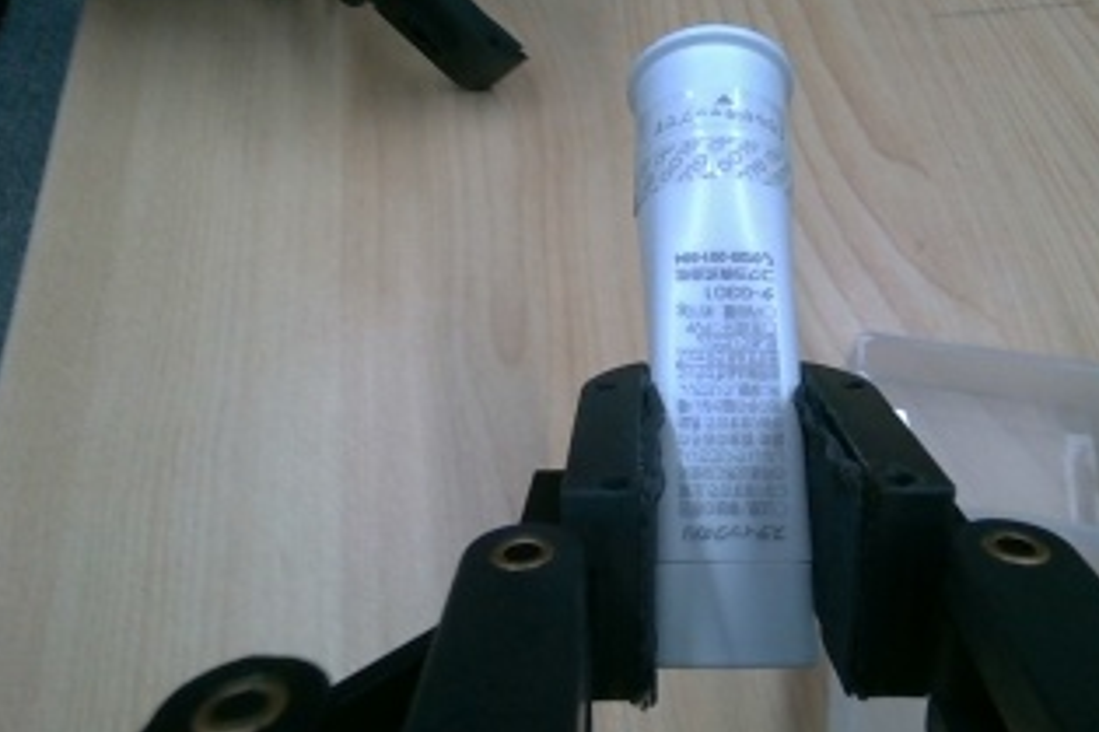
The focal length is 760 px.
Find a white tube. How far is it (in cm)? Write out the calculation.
Pixel: (715, 323)
Opposite edges: (653, 351), (796, 344)
Apparent size = √((796 − 653)² + (351 − 344)²) = 143 px
Real size ≈ 1.8 cm
Depth = focal length × real size / apparent size = 760 × 1.8 / 143 = 9.6 cm
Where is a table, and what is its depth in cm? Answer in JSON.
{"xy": [271, 387], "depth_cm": 18.9}
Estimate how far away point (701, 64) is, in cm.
11.3
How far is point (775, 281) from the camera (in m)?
0.10
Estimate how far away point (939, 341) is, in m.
0.20
